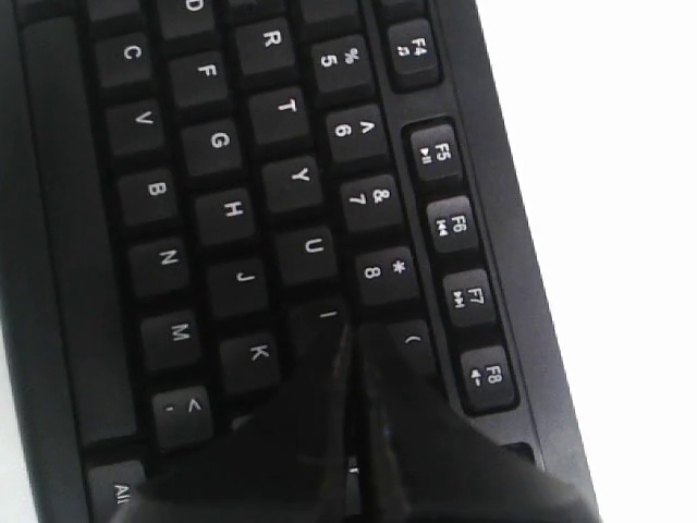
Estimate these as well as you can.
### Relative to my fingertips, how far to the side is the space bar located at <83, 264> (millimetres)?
Left: 70 millimetres

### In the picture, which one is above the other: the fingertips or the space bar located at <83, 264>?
The space bar located at <83, 264>

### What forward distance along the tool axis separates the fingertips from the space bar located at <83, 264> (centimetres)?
About 3.0 centimetres

